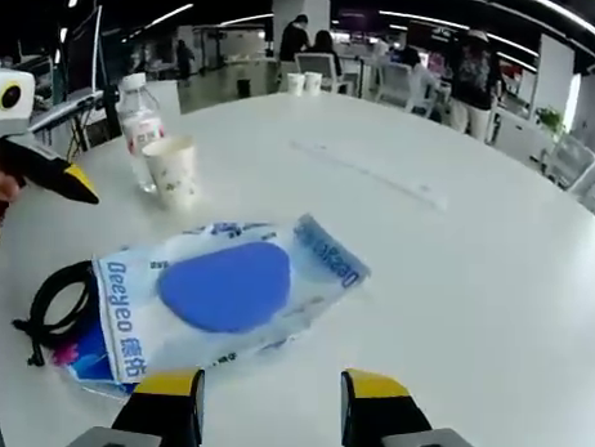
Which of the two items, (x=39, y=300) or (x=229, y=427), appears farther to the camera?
(x=39, y=300)

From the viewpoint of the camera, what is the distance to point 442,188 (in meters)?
0.411

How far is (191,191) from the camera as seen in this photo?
32.2 centimetres

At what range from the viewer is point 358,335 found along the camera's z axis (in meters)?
0.198

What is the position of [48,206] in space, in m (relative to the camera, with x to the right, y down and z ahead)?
(-0.448, -0.047, 0.340)

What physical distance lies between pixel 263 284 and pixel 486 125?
2775mm

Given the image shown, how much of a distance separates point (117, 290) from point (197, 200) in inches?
7.78

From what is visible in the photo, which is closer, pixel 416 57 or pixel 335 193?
pixel 335 193

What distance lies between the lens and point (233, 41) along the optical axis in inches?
167.69

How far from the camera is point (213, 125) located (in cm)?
63.0

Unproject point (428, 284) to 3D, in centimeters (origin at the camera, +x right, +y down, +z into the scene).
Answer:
(13.1, 5.6, 24.4)

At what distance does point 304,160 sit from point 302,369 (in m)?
0.348

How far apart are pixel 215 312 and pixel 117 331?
2.93 inches

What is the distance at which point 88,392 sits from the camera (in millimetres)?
130

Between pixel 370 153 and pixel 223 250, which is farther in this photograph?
pixel 370 153

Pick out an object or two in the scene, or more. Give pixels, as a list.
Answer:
- broad round white table (514, 275)

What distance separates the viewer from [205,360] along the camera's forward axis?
158mm

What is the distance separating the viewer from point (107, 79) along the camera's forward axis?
57.9cm
